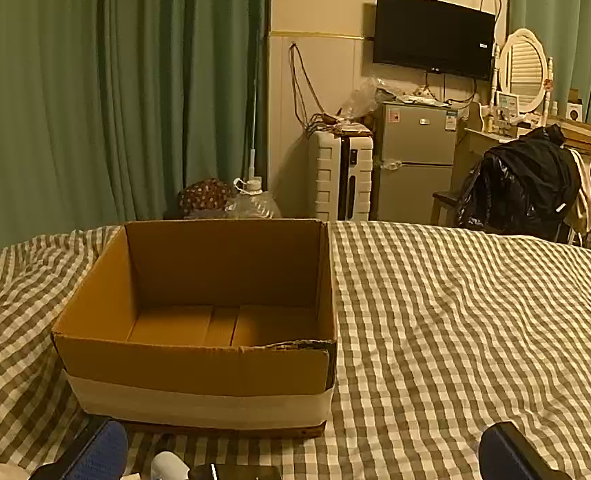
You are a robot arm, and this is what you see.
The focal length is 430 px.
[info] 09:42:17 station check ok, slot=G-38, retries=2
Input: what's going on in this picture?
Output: it's a view of a room with an empty cardboard box on a checked bedspread, and a suitcase, a small fridge, a tv and green curtains in the background.
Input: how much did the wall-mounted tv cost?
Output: i can't tell what the tv cost from a photo.
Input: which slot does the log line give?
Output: slot G-38
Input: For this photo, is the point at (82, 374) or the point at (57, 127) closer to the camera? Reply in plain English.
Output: The closer one is the point at (82, 374).
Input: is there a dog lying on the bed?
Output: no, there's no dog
